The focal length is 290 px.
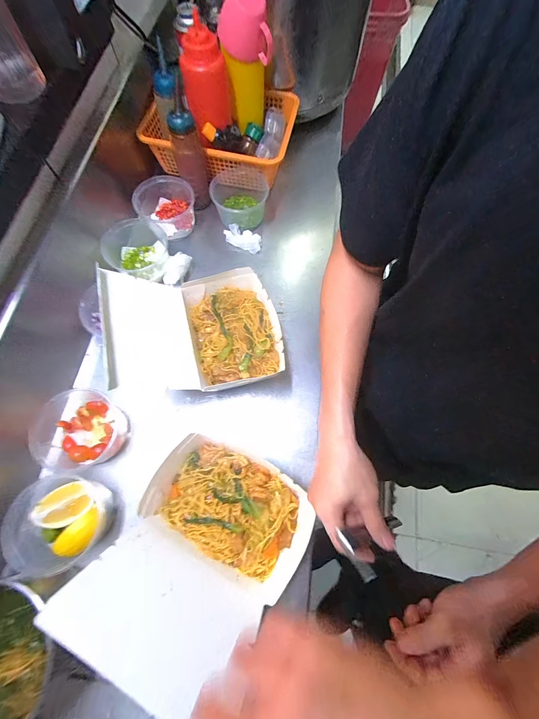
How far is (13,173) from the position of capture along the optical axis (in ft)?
1.121

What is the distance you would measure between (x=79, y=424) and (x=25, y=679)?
0.291 m

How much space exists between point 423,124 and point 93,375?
0.536 metres

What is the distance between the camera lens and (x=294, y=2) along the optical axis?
0.498m

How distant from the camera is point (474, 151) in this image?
24.0 centimetres

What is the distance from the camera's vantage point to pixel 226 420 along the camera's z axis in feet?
1.720

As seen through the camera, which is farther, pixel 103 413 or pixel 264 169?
pixel 264 169

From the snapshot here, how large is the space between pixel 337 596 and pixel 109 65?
40.04 inches

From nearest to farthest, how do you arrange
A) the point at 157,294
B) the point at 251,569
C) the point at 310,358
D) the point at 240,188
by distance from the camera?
the point at 251,569 → the point at 157,294 → the point at 310,358 → the point at 240,188

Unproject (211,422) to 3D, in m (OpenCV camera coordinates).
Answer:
(-0.105, 0.114, 0.521)

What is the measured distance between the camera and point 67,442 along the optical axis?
45.2 cm

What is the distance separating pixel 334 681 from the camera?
0.126 metres

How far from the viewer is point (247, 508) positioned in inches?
15.65

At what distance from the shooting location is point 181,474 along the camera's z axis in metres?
0.421

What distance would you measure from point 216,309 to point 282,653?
1.385 ft

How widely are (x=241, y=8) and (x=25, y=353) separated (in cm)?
66.0

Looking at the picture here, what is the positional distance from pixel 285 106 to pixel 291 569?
85.4cm

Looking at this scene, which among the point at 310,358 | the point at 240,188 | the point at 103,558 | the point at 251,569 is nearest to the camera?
the point at 103,558

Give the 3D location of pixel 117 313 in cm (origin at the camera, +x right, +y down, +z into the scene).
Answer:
(-23.5, -7.2, 44.4)

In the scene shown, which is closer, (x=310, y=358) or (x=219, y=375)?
(x=219, y=375)

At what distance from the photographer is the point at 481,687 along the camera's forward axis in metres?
0.123

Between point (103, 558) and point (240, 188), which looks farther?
point (240, 188)

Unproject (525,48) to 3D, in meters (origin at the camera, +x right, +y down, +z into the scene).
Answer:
(0.176, -0.213, 0.197)
